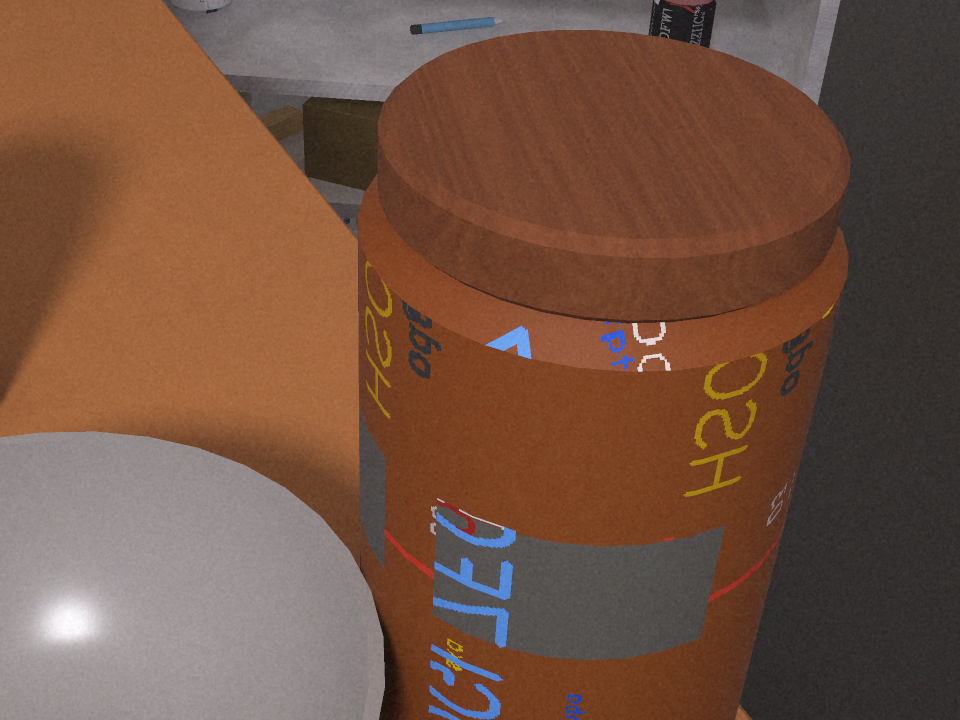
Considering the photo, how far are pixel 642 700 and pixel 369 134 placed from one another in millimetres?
1184

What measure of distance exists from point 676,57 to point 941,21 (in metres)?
2.628

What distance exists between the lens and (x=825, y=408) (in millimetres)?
1644

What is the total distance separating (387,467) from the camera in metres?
0.241

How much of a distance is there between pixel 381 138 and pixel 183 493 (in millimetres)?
119

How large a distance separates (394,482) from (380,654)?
0.123ft

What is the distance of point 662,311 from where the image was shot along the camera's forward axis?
20.1 centimetres

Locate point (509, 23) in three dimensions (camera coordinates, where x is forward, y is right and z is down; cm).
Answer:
(146.2, 3.2, -36.5)

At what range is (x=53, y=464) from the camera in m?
0.303

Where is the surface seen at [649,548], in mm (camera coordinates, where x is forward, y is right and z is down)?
(226, 28, 32)

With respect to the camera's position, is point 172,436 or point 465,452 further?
point 172,436

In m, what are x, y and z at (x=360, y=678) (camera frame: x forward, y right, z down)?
(0.266, -0.024, 0.063)

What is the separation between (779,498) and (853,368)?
1.531m

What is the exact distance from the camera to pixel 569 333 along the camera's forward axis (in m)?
0.204

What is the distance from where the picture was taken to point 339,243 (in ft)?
1.560

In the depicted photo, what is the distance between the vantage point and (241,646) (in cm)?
30.2

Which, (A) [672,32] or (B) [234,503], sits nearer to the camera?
(B) [234,503]

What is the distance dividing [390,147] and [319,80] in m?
1.147

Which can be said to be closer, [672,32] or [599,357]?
[599,357]

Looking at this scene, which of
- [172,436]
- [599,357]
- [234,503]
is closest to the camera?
[599,357]

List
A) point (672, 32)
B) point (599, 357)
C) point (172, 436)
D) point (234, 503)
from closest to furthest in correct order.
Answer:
point (599, 357) < point (234, 503) < point (172, 436) < point (672, 32)

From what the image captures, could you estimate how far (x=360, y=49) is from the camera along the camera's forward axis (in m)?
1.390

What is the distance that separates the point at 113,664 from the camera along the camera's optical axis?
309mm
